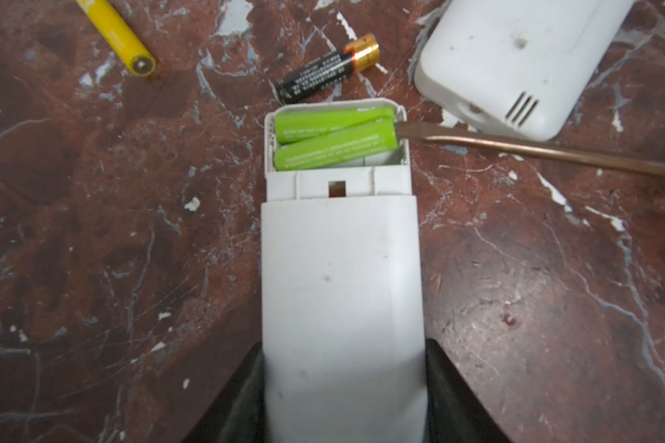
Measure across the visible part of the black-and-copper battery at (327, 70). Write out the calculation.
Actual span ≈ 4.2 cm
Endpoints: (276, 98), (378, 44)
Span in the image = √((378 - 276)² + (98 - 44)²) = 115 px
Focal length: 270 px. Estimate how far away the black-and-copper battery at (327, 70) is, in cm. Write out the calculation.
Depth = focal length · actual span / span in the image = 270 · 4.2 / 115 = 9.9 cm
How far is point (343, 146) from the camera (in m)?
0.092
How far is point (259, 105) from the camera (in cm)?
11.0
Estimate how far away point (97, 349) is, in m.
0.106
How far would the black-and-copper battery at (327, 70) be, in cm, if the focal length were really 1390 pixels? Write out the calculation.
Depth = focal length · actual span / span in the image = 1390 · 4.2 / 115 = 50.8 cm
